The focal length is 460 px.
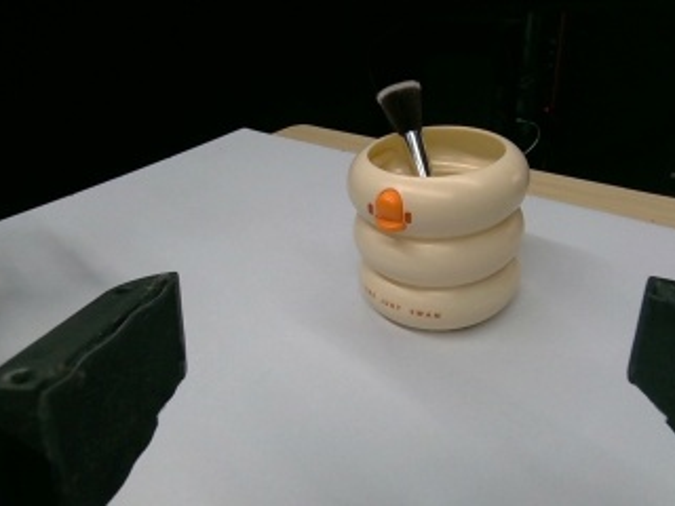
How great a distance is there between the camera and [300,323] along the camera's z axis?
298 millimetres

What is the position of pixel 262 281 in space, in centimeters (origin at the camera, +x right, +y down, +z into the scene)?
(-5.5, 2.1, 34.4)

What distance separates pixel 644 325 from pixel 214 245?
363 millimetres

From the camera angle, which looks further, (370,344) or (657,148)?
(657,148)

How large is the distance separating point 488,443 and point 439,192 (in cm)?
12.0

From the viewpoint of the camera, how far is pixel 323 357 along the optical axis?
27.0cm

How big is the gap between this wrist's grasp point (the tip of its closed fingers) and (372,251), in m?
0.149

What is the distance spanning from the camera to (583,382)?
0.227 metres

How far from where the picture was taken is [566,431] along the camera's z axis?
20.6 centimetres

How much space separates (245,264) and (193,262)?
4.7cm

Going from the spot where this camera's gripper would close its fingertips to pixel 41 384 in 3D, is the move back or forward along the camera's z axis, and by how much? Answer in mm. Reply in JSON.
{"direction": "back", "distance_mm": 61}

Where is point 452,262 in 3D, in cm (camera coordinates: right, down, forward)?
(6.1, 0.5, 23.9)

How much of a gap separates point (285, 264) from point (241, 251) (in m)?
0.048

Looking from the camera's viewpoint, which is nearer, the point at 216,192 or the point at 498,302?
the point at 498,302

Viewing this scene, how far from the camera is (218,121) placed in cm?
99.4

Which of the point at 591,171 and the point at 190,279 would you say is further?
the point at 591,171

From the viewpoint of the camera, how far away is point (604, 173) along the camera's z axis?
4.940 feet

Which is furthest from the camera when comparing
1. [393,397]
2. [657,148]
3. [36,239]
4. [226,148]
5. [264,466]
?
[657,148]

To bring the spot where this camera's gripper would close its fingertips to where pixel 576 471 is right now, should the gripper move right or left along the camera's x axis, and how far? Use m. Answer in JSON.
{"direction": "right", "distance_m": 0.088}

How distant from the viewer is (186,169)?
1.850ft

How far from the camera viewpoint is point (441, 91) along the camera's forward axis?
4.650 ft

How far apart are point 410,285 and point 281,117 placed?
3.180 feet

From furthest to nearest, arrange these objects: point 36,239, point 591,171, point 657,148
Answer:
point 591,171 > point 657,148 > point 36,239

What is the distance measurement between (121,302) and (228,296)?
0.887 ft

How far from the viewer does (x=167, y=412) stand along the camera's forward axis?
0.252 meters

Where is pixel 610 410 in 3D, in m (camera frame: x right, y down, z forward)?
(0.131, 0.075, 0.212)

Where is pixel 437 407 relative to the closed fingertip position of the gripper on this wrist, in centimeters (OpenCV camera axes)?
(3.6, 7.2, 11.6)
